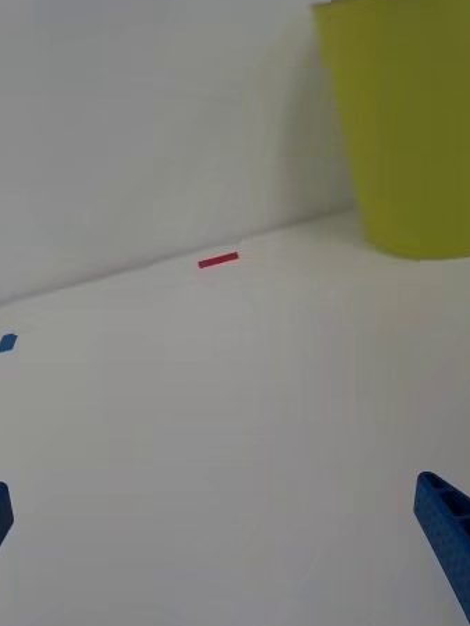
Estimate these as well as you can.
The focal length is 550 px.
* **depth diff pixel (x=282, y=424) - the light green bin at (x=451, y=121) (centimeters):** -7.4
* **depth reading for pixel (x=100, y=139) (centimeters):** 57.9
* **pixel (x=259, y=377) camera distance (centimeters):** 41.7
